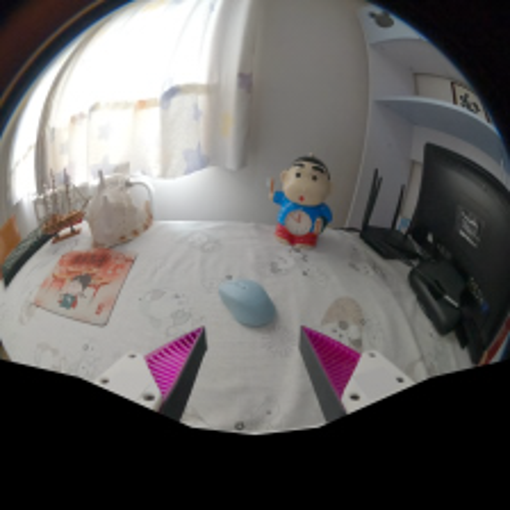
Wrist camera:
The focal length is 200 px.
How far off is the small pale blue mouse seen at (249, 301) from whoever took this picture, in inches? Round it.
11

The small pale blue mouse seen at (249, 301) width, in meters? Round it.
0.05

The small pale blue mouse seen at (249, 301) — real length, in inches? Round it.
3

